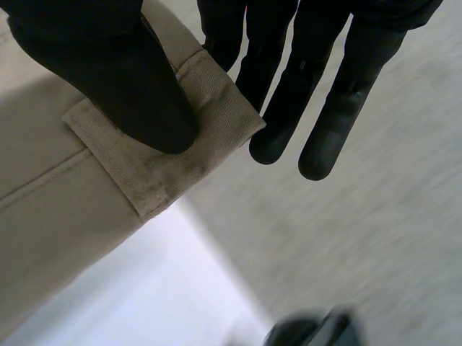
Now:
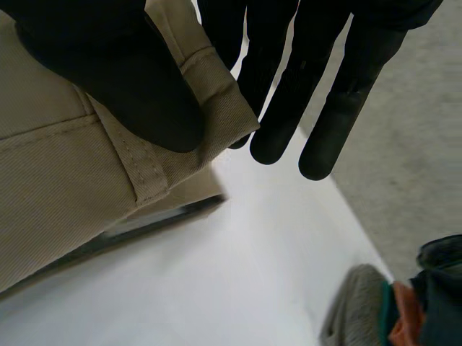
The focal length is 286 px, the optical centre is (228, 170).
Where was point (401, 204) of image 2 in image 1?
[276, 265]
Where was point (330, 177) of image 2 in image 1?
[212, 244]
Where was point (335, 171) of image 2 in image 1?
[216, 237]
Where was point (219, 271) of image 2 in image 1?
out of view
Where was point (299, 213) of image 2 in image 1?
[155, 308]
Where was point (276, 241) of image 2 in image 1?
out of view
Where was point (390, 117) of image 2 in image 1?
[257, 186]
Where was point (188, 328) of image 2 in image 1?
out of view
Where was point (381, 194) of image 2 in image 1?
[258, 257]
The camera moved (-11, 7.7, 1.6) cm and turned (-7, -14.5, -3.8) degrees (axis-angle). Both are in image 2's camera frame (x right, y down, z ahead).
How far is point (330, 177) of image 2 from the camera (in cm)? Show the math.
Match in image 1: (212, 244)
Lens distortion: small
Corrected for the turn = (212, 244) rotated by (7, 14.5, 3.8) degrees = (281, 210)
Shift in x = 281 - 330 = -49 px
Pixels from centre = 281 - 228 = 53 px
Depth = (focal length * move right - pixels from centre * move ahead) / shift = (286 * (-11) - 53 * 1.6) / (-49) = (-3146 - 84.8) / (-49) = -3230.8 / (-49) = 65.9 cm
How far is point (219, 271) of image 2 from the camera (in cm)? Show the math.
Match in image 1: out of view, so can't triangulate
Depth: about 24.3 cm
